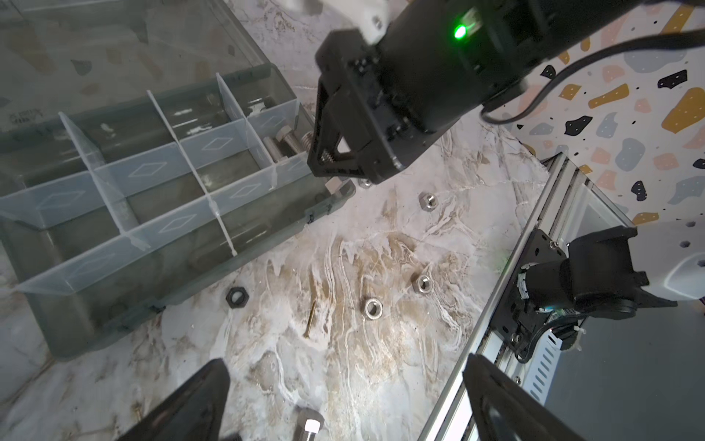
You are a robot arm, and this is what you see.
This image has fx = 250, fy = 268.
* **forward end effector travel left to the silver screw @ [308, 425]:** 0.077 m
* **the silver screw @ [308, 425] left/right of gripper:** Left
